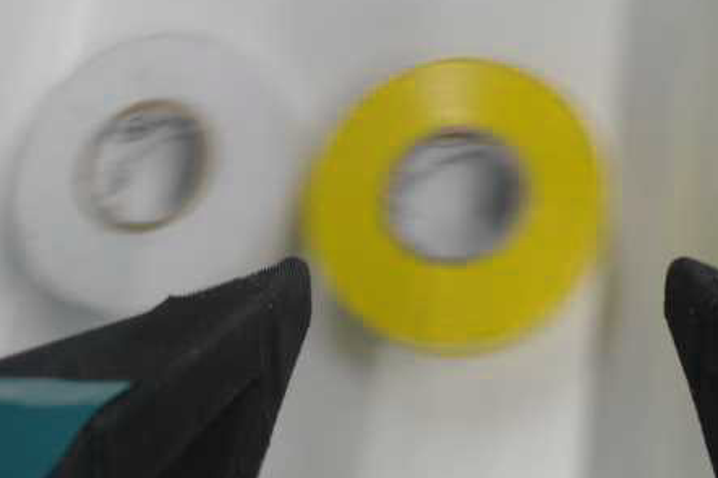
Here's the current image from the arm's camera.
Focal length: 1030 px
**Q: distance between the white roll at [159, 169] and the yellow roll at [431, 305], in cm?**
9.3

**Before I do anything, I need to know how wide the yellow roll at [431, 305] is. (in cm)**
7.4

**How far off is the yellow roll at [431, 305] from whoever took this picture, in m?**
0.247

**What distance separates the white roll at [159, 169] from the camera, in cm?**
28.7

